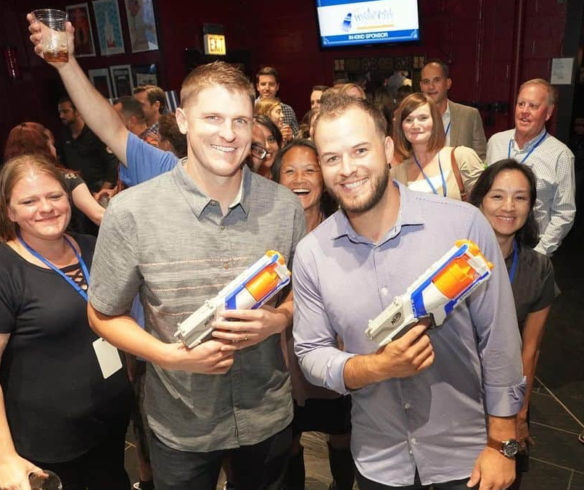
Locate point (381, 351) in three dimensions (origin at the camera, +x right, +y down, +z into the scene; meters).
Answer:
(0.21, 0.25, 1.23)

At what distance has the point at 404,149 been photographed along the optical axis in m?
3.27

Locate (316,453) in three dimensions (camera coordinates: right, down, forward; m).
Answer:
(0.14, 1.17, 2.87)

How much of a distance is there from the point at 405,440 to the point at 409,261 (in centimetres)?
50

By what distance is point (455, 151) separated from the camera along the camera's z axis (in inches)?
125

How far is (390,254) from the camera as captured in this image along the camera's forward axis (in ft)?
4.43

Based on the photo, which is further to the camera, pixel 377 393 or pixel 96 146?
pixel 96 146

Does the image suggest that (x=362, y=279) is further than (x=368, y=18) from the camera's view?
No

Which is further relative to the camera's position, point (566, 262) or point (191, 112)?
point (566, 262)

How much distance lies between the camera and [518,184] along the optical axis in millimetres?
2012

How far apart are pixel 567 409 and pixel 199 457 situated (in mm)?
2477

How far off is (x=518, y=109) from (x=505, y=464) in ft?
8.51

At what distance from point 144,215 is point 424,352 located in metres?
0.81

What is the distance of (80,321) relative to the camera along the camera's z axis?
1624 millimetres

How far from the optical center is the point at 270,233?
1.52 m

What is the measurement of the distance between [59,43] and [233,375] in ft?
3.93

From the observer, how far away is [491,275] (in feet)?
4.36

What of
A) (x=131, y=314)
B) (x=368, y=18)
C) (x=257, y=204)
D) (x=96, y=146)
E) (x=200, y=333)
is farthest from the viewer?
(x=368, y=18)

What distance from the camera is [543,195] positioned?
10.4ft

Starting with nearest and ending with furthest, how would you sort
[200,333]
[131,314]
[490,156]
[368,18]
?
[200,333]
[131,314]
[490,156]
[368,18]

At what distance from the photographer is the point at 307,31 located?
735cm

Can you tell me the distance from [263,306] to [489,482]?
746mm

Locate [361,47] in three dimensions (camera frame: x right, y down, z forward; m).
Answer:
(0.88, -2.51, 6.87)
